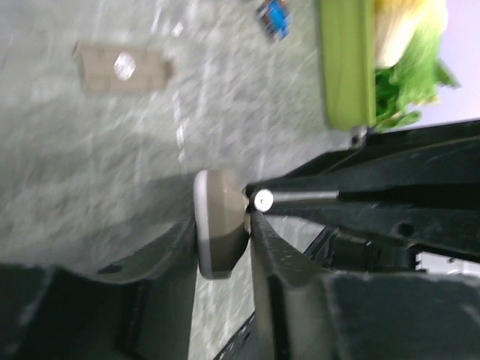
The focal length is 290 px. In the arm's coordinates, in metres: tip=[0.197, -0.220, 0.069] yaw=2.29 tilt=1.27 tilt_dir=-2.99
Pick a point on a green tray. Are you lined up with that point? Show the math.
Green tray: at (346, 20)
Going straight down, the gripper lands at: (146, 212)
Gap right in the image ≈ 0.307 m
Gap up in the image ≈ 0.270 m
Image right, in the arm's axes = (cos(yaw), sin(yaw)) = (cos(2.29), sin(2.29)) = (-0.659, 0.752)
Image up, in the arm's axes = (-sin(yaw), cos(yaw)) = (-0.752, -0.659)
Move = gap right · image right + gap up · image up = 0.307 · (-0.659, 0.752) + 0.270 · (-0.752, -0.659) = (-0.405, 0.053) m
Target = tip + move = (0.197, -0.220) + (-0.405, 0.053) = (-0.208, -0.167) m
Distance to move = √((-0.405)² + 0.053²) = 0.408 m
Lined up (within 0.02 m)? 0.408 ≥ 0.02, so no
